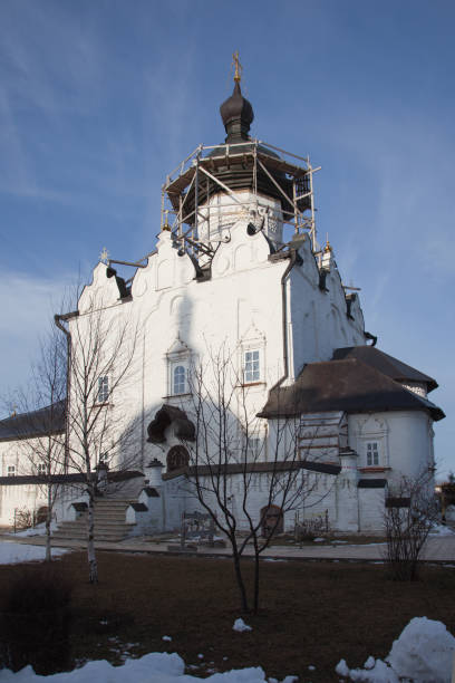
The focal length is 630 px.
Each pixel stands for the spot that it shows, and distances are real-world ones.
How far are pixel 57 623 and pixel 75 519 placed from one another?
631 inches

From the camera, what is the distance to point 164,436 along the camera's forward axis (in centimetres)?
2492

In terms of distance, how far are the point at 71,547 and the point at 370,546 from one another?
769cm

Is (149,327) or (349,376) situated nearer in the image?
(349,376)

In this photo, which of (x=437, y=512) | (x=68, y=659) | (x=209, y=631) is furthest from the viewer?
(x=437, y=512)

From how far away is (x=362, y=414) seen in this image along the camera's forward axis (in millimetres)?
21547

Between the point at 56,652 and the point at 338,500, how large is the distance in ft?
44.4

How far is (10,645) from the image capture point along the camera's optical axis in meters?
4.94

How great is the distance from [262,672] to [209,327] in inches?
805

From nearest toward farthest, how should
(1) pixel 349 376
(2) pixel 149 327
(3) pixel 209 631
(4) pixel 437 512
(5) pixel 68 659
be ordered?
1. (5) pixel 68 659
2. (3) pixel 209 631
3. (4) pixel 437 512
4. (1) pixel 349 376
5. (2) pixel 149 327

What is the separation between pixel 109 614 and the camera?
7246 millimetres

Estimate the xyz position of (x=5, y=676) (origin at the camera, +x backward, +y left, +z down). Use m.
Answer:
(-4.55, 1.62, 2.44)

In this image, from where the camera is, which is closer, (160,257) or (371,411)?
(371,411)

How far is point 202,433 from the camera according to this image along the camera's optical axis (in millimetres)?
24047

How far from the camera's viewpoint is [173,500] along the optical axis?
67.3 ft

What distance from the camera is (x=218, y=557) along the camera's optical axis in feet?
44.8

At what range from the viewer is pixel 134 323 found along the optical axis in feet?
88.5

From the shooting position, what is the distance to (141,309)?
27.1m

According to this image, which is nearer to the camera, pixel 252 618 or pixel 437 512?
pixel 252 618

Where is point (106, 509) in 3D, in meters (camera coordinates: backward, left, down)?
(-20.50, 3.97, 5.50)

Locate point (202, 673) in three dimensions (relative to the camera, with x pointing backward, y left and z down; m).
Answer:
(-5.25, 0.21, 2.79)

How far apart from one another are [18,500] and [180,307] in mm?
9956

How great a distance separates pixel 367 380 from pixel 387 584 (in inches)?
527
